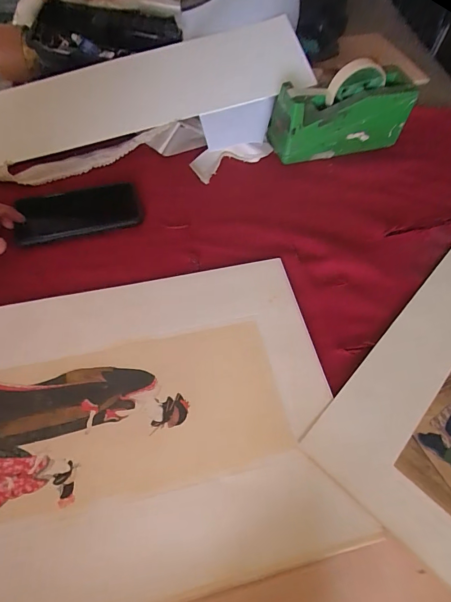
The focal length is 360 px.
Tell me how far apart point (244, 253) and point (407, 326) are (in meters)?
0.217

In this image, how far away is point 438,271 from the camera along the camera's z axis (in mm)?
462

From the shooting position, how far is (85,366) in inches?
14.91

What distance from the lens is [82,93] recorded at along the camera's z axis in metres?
0.663

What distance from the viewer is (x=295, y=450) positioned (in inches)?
13.40

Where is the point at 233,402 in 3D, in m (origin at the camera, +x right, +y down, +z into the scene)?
(0.009, 0.104, 0.365)

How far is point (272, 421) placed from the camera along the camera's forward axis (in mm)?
356

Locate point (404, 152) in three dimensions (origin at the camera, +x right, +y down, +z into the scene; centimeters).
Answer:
(29.4, -24.3, 58.6)

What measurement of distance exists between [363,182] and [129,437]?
47.9cm

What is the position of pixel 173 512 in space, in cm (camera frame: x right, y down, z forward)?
(-4.6, 18.3, 30.9)

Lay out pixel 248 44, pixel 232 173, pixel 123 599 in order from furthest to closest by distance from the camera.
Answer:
1. pixel 248 44
2. pixel 232 173
3. pixel 123 599

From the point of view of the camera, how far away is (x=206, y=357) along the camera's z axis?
15.34 inches

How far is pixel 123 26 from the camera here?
0.642m

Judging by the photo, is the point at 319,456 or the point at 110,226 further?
the point at 110,226

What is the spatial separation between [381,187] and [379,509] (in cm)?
43.3

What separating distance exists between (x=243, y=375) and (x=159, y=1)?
710mm

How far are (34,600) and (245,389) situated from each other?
239 millimetres

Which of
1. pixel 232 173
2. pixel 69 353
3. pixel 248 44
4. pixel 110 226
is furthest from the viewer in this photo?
pixel 248 44

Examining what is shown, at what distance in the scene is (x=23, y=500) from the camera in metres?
0.311

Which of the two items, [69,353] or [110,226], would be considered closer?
[69,353]

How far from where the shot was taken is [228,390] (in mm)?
371

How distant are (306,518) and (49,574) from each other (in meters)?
0.215
